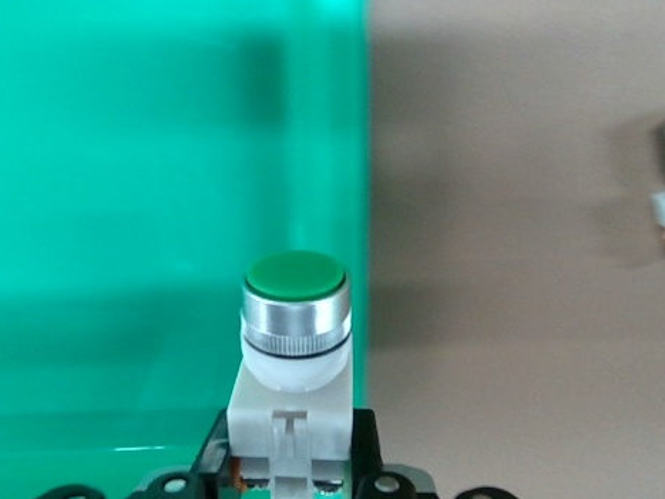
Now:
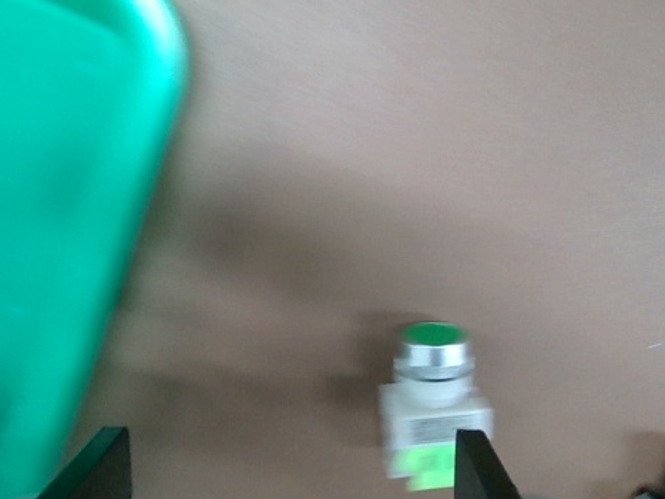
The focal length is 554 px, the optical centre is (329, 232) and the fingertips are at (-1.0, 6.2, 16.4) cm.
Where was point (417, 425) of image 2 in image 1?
out of view
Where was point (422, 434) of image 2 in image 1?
out of view
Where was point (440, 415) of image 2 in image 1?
out of view
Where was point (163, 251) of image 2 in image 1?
[378, 134]
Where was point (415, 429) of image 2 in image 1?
out of view
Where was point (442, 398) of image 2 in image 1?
out of view
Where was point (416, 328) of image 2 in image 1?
out of view
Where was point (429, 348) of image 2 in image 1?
out of view
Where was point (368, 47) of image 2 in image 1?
out of view
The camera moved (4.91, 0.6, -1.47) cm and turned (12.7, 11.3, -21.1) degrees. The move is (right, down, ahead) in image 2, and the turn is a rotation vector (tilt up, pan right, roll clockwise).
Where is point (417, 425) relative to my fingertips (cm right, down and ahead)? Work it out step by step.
In image 1: out of view, so can't triangulate
Depth ≈ 22.4 cm
Right of the camera = (x - centre x) · depth / focal length = (417 - 329) · 22.4 / 554 = 3.6 cm
Down from the camera = (y - centre y) · depth / focal length = (425 - 232) · 22.4 / 554 = 7.8 cm
From the fingertips = (right, down, depth) - fingertips = (3.6, 7.8, 22.4) - (-1.0, 6.2, 16.4) = (4.6, 1.6, 6.0) cm
Would closing now pinch that exact spot? no
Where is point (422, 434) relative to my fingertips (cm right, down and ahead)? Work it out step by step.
In image 1: out of view, so can't triangulate
Depth ≈ 22.4 cm
Right of the camera = (x - centre x) · depth / focal length = (422 - 329) · 22.4 / 554 = 3.8 cm
Down from the camera = (y - centre y) · depth / focal length = (434 - 232) · 22.4 / 554 = 8.2 cm
From the fingertips = (right, down, depth) - fingertips = (3.8, 8.2, 22.4) - (-1.0, 6.2, 16.4) = (4.8, 2.0, 6.0) cm
Would closing now pinch that exact spot? no
